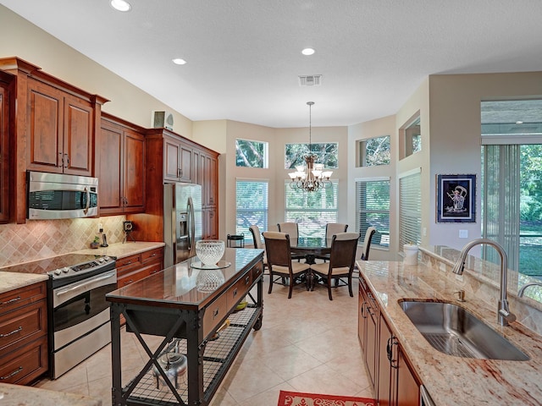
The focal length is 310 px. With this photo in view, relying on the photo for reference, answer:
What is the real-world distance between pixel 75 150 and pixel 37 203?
2.30 feet

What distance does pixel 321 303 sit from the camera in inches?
181

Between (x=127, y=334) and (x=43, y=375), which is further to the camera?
(x=127, y=334)

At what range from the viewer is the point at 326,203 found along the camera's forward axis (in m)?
7.09

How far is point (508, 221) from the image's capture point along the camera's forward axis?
4.64 meters

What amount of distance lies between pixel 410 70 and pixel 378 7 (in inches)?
63.5

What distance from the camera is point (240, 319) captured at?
11.2ft

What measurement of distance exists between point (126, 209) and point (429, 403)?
3.86 meters

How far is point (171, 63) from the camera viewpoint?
3.85m

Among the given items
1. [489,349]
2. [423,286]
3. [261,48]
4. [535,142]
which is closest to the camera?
[489,349]

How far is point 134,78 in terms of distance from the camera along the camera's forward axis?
169 inches

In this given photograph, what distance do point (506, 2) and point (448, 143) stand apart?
1806 mm

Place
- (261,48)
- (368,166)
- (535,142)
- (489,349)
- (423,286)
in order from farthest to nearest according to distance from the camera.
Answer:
1. (368,166)
2. (535,142)
3. (261,48)
4. (423,286)
5. (489,349)

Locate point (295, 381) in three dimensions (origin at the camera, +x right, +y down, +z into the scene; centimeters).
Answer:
(21, 151, 261)

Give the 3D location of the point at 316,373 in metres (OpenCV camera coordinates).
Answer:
(0.40, 1.51, 2.73)

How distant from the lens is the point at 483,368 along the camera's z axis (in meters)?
1.18

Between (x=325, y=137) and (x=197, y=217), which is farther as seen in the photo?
(x=325, y=137)

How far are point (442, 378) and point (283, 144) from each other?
6.36 metres

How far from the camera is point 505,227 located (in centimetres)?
466

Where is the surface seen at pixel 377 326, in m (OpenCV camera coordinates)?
(0.72, 0.84, 2.08)

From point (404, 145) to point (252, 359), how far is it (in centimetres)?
470

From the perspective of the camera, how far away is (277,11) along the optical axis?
277 centimetres

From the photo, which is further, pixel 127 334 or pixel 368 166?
pixel 368 166
